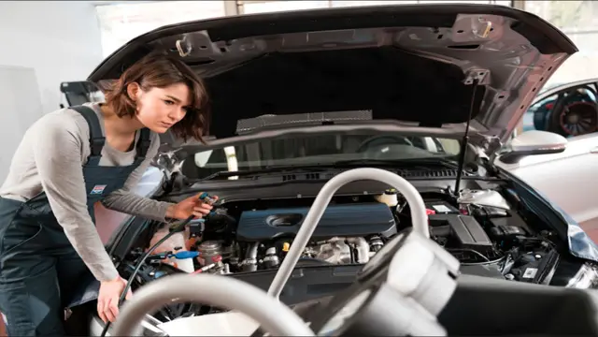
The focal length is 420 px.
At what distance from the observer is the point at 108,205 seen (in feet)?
4.93

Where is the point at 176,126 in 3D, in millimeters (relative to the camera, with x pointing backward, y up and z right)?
(-1424, 142, -419)

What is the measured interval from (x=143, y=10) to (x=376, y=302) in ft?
17.7

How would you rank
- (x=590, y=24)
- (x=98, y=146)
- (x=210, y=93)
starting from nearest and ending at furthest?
(x=98, y=146) → (x=210, y=93) → (x=590, y=24)

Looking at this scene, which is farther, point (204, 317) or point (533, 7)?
point (533, 7)

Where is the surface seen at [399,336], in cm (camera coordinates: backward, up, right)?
(-58, -23, 14)

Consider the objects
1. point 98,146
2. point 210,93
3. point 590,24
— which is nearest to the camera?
point 98,146

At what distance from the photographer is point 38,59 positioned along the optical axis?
3520 millimetres

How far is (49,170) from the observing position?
1106 millimetres

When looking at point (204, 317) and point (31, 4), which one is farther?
point (31, 4)

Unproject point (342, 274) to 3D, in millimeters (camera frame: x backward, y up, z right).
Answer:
(-1274, -324, 133)

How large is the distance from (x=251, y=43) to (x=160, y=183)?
3.13ft

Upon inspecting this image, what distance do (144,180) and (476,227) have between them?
226 cm

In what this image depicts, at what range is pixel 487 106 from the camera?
1816 mm

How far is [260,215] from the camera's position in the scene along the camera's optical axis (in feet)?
5.47

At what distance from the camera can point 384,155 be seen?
7.11 ft

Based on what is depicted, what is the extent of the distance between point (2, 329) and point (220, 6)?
4710 millimetres

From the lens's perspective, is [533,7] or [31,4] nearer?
[31,4]

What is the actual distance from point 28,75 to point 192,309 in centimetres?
298

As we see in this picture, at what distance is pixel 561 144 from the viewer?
2289 mm

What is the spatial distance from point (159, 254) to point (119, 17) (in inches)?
178

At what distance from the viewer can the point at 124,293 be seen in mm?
1132

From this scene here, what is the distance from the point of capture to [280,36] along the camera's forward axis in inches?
54.8
